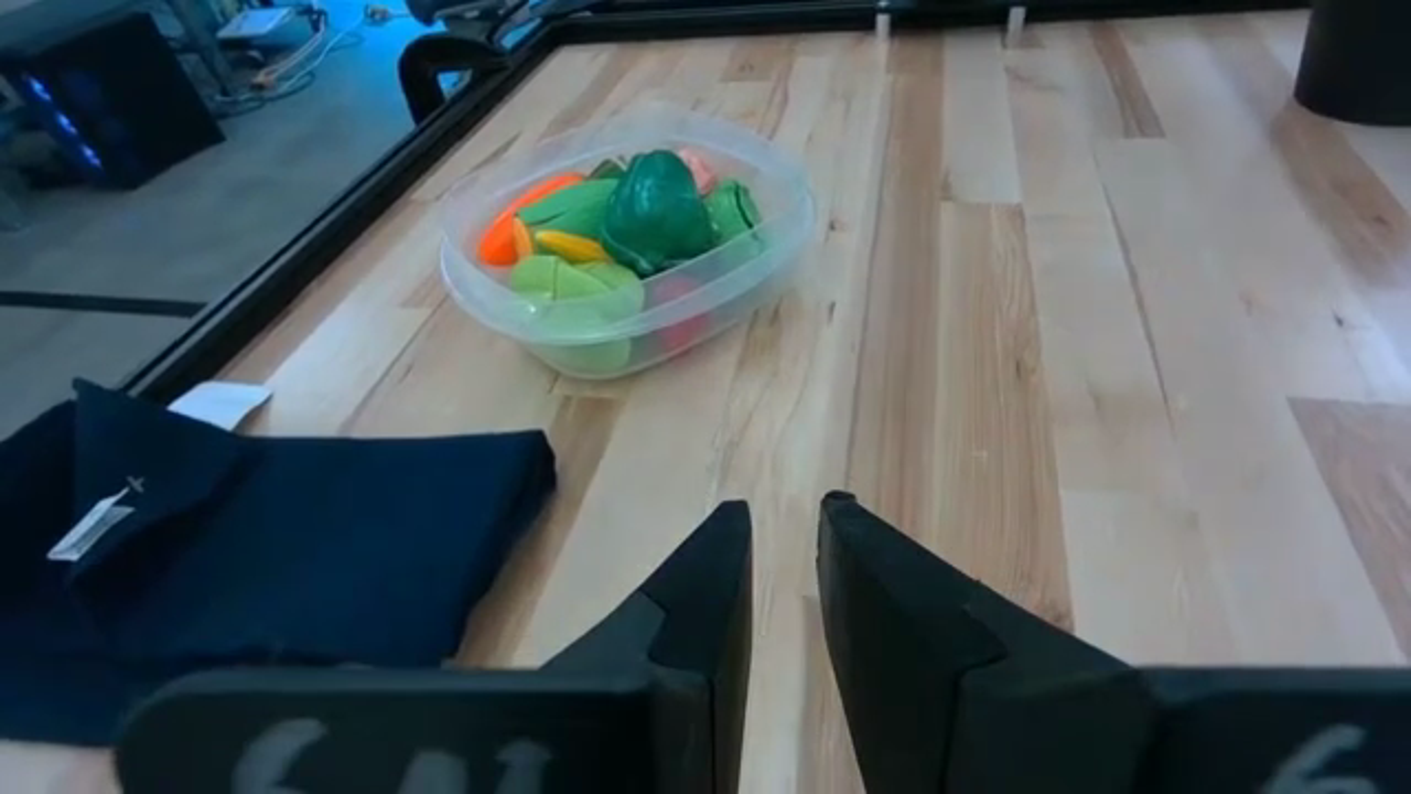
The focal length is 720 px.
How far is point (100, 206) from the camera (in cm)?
263.5
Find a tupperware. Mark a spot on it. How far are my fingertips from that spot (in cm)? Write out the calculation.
Where the fingertips would meet: at (779, 530), depth ≈ 11.0 cm
Tupperware: at (596, 340), depth ≈ 29.1 cm
Forward = object depth − fingertip depth = 29.1 − 11.0 = 18.1 cm
Right of the fingertips ≈ -5.7 cm
Down from the fingertips ≈ -4.5 cm
Distance = √(forward² + right² + down²) = √(18.1² + (-5.7)² + (-4.5)²) = 19.5 cm
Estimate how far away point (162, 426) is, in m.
0.290
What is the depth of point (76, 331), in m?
2.017
